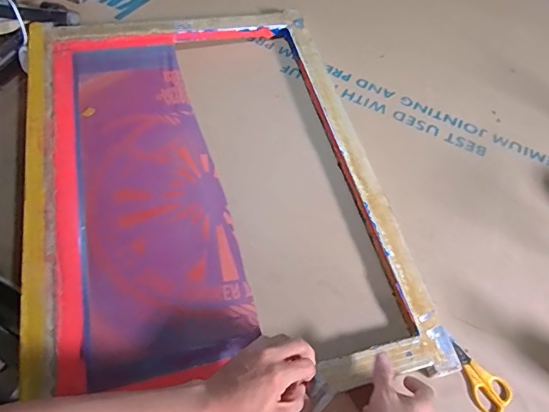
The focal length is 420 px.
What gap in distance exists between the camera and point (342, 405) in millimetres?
534

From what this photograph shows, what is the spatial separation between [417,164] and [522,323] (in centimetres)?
30.8

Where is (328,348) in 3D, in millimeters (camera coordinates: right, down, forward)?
(73, 193, 572)

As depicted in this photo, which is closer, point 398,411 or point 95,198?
point 398,411

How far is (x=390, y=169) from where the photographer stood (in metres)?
0.74

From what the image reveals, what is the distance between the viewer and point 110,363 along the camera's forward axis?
51.2cm

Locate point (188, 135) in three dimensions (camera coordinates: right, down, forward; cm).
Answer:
(-14.5, -11.9, 70.5)

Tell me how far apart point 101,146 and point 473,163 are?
655 millimetres

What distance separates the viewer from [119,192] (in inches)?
25.09

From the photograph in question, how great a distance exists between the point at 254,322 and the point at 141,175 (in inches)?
11.35

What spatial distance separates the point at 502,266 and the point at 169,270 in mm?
502

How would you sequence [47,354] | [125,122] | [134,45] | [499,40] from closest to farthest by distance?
[47,354] → [125,122] → [134,45] → [499,40]

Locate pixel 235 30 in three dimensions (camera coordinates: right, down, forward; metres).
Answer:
(-0.083, -0.370, 0.879)

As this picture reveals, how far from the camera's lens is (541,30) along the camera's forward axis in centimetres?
97.2

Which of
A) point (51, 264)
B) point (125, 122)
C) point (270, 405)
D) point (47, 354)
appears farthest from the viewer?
point (125, 122)

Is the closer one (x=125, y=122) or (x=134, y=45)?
(x=125, y=122)

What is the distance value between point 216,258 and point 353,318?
0.701 feet

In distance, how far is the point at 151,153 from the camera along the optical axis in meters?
0.68

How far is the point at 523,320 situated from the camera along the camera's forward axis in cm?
60.7

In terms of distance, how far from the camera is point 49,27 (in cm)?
81.6

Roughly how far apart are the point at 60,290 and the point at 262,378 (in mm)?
297

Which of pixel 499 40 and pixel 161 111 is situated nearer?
pixel 161 111

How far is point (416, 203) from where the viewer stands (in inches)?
27.85
